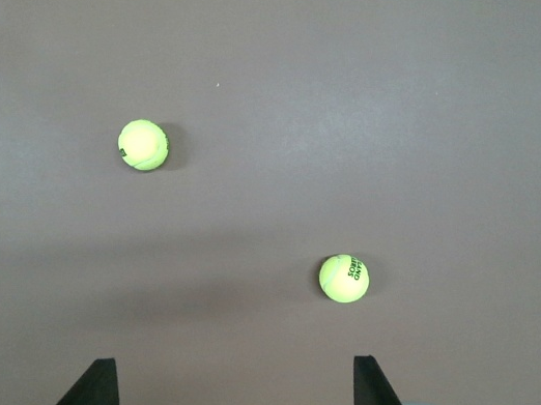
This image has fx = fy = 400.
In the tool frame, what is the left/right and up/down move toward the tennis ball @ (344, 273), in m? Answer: Right 0.125 m and down 0.059 m.
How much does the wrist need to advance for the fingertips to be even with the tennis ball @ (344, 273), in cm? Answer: 37.2 cm.
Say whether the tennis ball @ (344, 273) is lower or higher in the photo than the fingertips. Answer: Higher.
